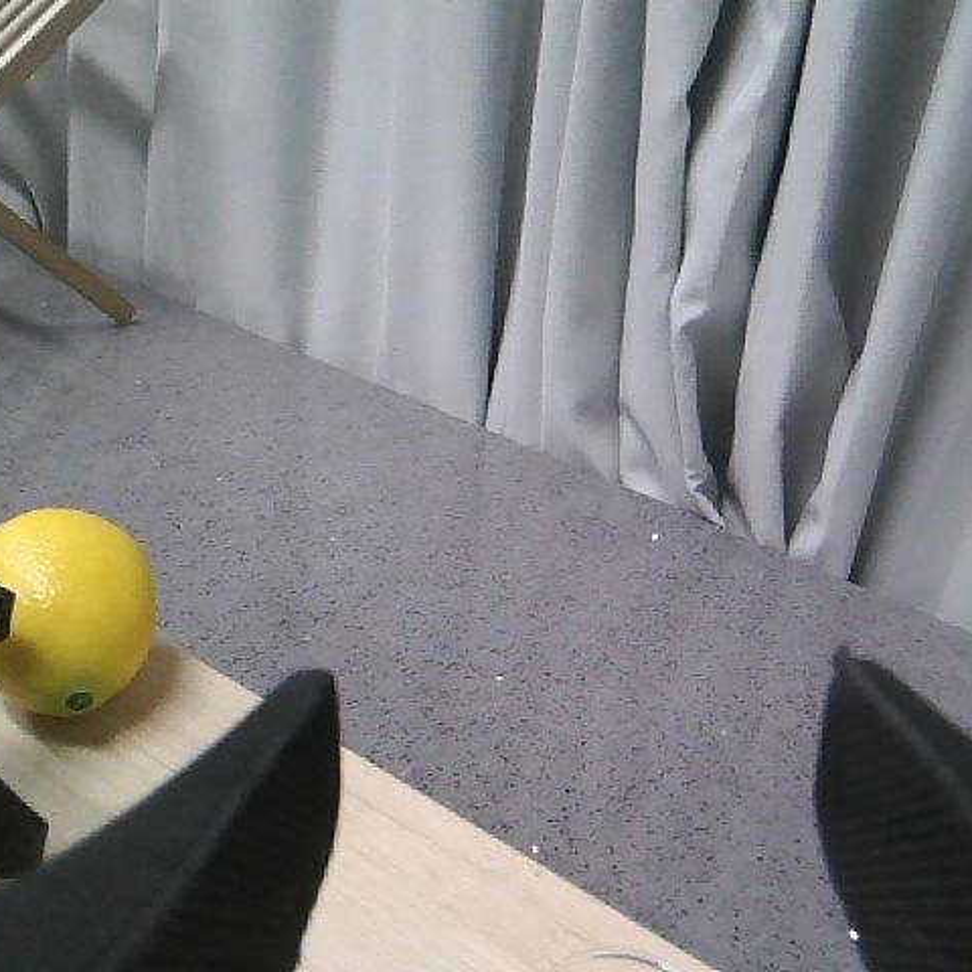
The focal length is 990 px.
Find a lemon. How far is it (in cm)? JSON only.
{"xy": [75, 568], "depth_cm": 35.7}
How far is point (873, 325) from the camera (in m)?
0.551
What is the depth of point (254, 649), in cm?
45.6
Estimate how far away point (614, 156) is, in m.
0.615
